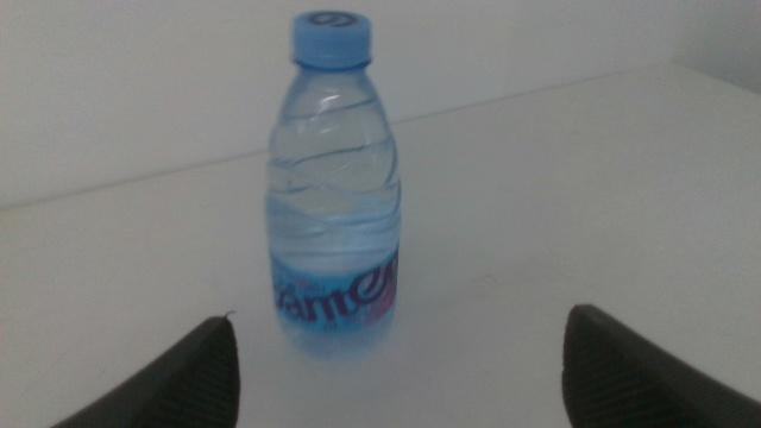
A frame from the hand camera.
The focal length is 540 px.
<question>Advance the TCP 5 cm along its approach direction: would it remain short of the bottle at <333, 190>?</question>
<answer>yes</answer>
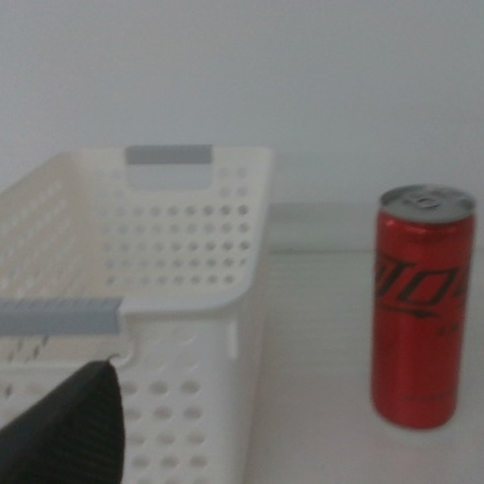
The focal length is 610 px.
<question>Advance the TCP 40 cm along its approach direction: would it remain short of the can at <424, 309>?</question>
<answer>no</answer>
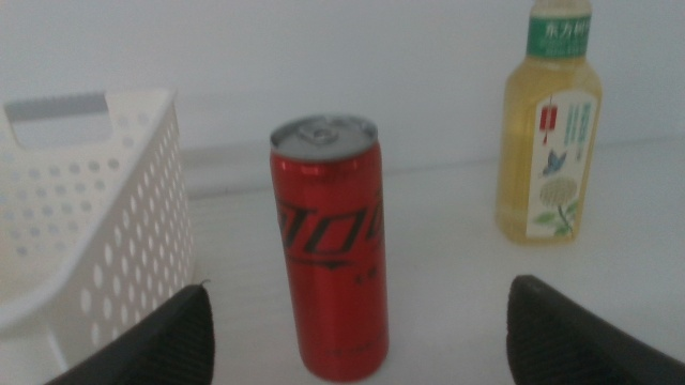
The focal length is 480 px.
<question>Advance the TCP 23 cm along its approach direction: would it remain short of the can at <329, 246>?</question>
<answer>no</answer>
